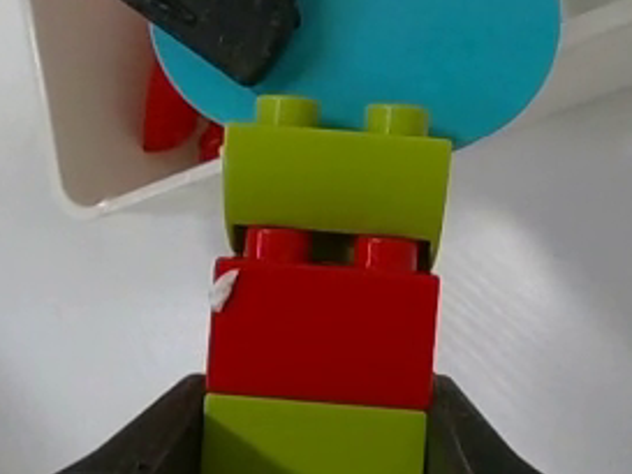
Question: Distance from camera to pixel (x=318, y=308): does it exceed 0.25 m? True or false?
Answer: False.

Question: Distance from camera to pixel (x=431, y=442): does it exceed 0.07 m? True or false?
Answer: True.

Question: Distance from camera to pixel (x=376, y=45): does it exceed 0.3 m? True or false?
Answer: False.

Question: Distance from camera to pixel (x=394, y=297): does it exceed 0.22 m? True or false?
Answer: False.

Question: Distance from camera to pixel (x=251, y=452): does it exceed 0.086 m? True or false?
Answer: True.

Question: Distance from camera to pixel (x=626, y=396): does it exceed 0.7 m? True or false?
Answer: False.

